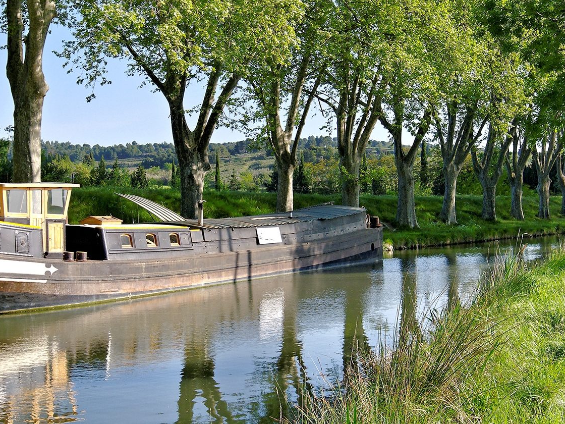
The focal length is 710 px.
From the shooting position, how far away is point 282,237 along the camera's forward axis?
22336mm

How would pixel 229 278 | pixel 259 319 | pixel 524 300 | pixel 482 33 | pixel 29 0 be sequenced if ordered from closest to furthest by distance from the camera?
1. pixel 524 300
2. pixel 259 319
3. pixel 29 0
4. pixel 229 278
5. pixel 482 33

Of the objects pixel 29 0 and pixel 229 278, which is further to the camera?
pixel 229 278

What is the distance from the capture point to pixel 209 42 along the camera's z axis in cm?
2042

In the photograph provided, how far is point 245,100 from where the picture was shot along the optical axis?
26176mm

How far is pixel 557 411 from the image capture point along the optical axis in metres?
6.11

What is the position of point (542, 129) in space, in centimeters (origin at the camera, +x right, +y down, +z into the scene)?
(534, -170, 1523)

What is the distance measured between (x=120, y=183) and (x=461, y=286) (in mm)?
29186

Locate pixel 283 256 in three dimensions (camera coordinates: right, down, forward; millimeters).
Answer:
(13, 1367, 22070)

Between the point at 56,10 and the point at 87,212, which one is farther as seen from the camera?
the point at 87,212

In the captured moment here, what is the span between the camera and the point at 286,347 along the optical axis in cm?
1113

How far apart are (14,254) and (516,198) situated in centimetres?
3399

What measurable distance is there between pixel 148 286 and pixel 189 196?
6.82 m

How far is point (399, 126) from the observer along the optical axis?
99.4ft

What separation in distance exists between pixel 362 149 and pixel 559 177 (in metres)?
20.8

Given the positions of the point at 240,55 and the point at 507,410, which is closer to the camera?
the point at 507,410

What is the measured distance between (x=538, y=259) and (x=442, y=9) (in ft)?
32.1

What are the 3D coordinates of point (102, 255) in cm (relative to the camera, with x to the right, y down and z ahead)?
(-421, 102, 1627)

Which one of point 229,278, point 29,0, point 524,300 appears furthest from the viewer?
point 229,278

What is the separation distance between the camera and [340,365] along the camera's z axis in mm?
9704

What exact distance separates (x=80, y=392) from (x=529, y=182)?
59023mm

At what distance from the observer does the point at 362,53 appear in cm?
2505

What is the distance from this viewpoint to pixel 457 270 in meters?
21.2
